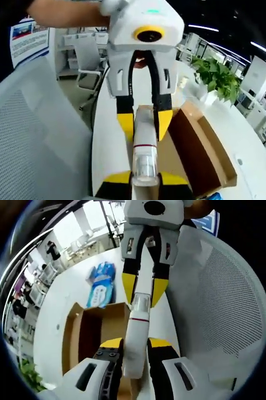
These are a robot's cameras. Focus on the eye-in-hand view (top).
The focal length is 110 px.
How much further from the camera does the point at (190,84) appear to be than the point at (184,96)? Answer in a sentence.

From the viewpoint, the point at (190,84) is farther than the point at (184,96) by approximately 22cm.

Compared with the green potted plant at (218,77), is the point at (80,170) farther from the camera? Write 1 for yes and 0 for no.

0

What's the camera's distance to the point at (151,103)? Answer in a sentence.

The point at (151,103) appears at a camera distance of 52cm.

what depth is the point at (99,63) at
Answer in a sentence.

The depth of the point at (99,63) is 143cm.

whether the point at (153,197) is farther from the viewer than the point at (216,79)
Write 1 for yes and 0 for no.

0

